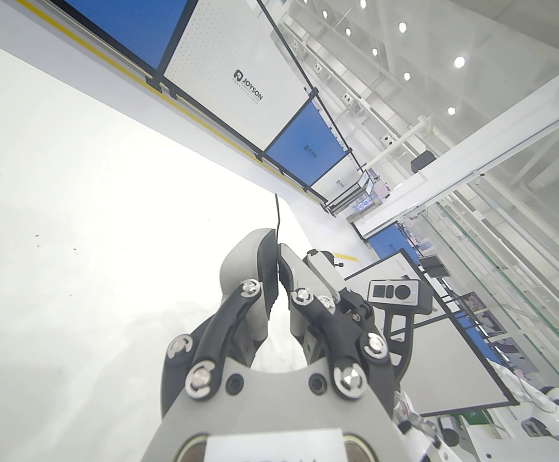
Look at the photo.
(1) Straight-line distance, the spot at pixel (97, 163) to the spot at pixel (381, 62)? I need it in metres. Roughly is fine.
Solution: Around 6.67 m, point to point.
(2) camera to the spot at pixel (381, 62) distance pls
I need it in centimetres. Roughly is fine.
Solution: Depth: 463 cm.
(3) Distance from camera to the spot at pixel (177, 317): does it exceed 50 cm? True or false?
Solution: false
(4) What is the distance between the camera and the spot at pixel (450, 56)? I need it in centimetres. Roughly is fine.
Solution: The depth is 319 cm.
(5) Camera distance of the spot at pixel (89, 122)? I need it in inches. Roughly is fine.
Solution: Looks like 12 in.
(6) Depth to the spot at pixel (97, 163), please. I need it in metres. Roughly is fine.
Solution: Around 0.27 m.
